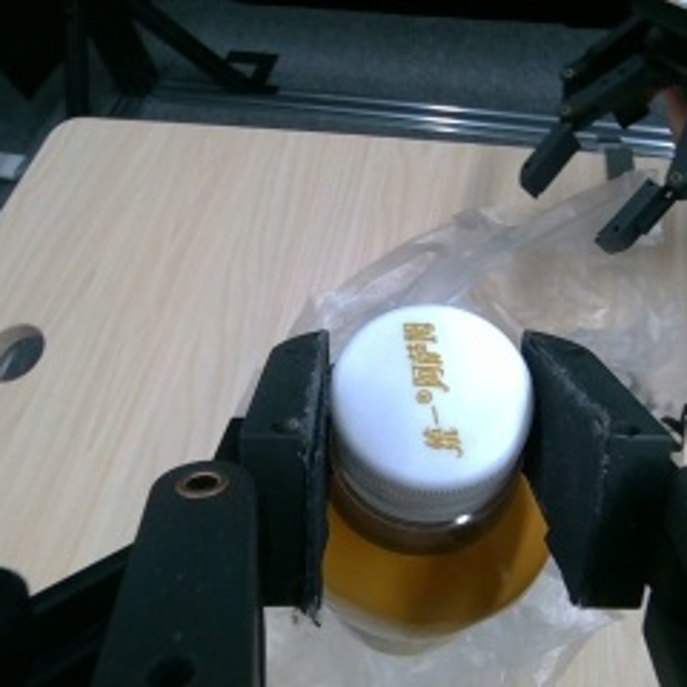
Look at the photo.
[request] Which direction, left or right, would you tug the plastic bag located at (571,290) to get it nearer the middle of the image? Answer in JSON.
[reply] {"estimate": "left"}
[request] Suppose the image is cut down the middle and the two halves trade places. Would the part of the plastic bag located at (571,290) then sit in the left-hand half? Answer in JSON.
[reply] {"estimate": "yes"}
